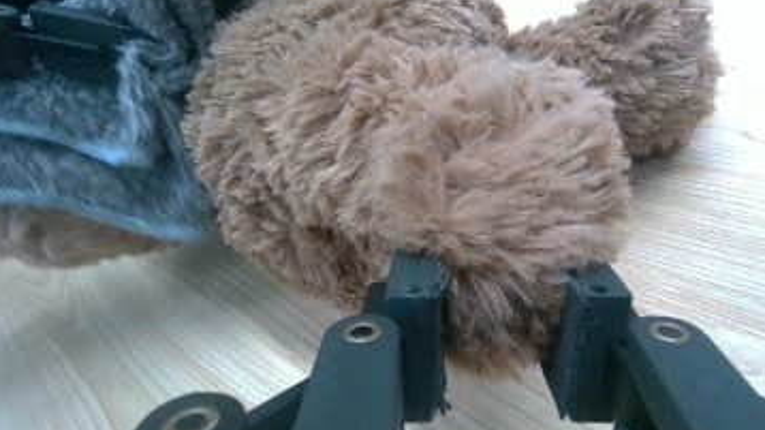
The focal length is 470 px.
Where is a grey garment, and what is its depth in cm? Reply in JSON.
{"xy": [90, 152], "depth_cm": 17.3}
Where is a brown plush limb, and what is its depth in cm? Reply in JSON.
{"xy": [633, 37], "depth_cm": 17.6}
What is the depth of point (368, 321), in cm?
7.4
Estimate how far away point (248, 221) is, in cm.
14.7
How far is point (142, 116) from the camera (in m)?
0.170
